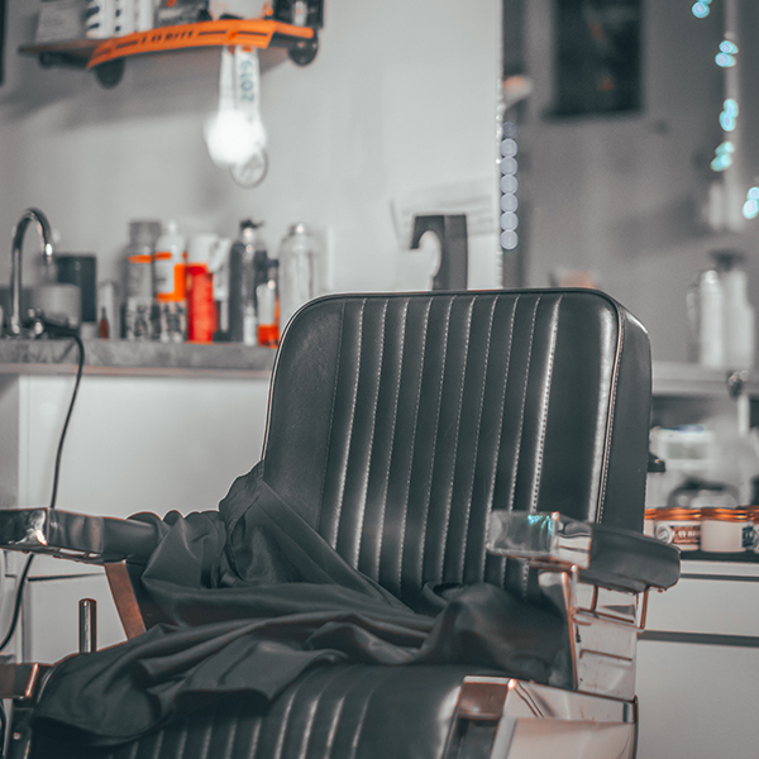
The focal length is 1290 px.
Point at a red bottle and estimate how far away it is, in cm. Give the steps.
Pixel: (200, 291)
Endpoints: (200, 235), (201, 342)
Apparent size = √((201 - 200)² + (342 - 235)²) = 107 px
Physical size ≈ 18.2 cm
Depth = focal length × physical size / apparent size = 1290 × 18.2 / 107 = 219.4 cm
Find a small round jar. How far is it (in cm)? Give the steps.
Pixel: (722, 530)
Endpoints: (701, 549), (745, 510)
Apparent size = √((745 - 701)² + (549 - 510)²) = 59 px
Physical size ≈ 8.3 cm
Depth = focal length × physical size / apparent size = 1290 × 8.3 / 59 = 181.5 cm
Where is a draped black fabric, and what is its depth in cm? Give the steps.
Pixel: (277, 624)
Endpoints: (53, 673), (558, 616)
Apparent size = √((558 - 53)² + (673 - 616)²) = 508 px
Physical size ≈ 57.4 cm
Depth = focal length × physical size / apparent size = 1290 × 57.4 / 508 = 145.8 cm
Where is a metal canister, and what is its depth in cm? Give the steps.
Pixel: (139, 280)
Endpoints: (135, 339), (143, 222)
Apparent size = √((143 - 135)² + (339 - 222)²) = 117 px
Physical size ≈ 20.7 cm
Depth = focal length × physical size / apparent size = 1290 × 20.7 / 117 = 228.2 cm
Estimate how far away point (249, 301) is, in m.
2.218
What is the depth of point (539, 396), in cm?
158.3
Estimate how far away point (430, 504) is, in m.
1.615
